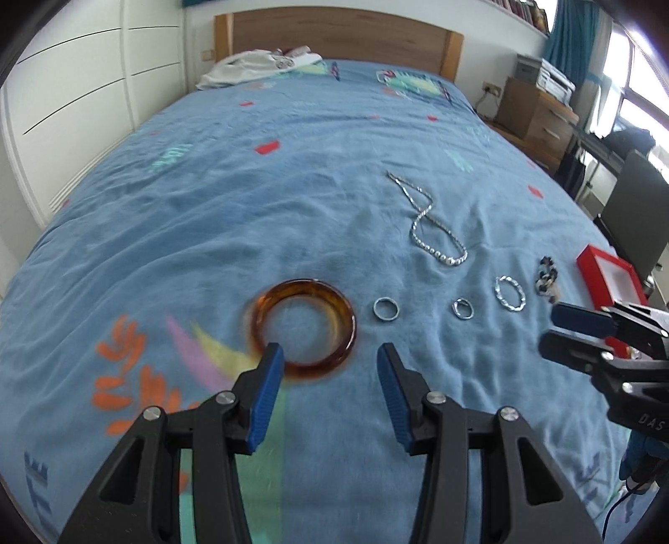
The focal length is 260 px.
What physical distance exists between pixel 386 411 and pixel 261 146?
1.243 ft

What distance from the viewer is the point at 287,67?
87.4cm

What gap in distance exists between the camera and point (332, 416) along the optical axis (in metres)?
0.146

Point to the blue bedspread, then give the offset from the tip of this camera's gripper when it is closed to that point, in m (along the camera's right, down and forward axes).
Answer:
[251,218], offset (-0.079, -0.097, 0.109)

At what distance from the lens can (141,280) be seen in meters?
0.187

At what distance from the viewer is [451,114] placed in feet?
2.485

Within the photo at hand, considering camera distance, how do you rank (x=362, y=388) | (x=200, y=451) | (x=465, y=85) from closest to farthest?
(x=200, y=451) → (x=362, y=388) → (x=465, y=85)

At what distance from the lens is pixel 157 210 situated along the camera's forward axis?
0.242 m

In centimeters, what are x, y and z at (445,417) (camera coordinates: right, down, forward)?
(3.5, 4.2, 6.5)

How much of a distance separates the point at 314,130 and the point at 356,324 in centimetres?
37.7

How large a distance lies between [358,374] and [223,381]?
0.300 ft

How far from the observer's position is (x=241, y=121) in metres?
0.438

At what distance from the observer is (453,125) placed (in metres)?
0.607

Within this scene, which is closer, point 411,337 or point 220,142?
point 411,337

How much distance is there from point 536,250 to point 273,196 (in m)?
0.339

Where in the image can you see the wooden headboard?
(335, 29)

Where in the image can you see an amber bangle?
(305, 327)

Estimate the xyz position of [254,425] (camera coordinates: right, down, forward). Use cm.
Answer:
(-2.4, 4.5, 6.9)

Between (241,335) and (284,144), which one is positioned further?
(284,144)

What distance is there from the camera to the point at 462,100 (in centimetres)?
95.8

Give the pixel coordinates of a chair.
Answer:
(636, 201)

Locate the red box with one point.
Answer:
(606, 276)
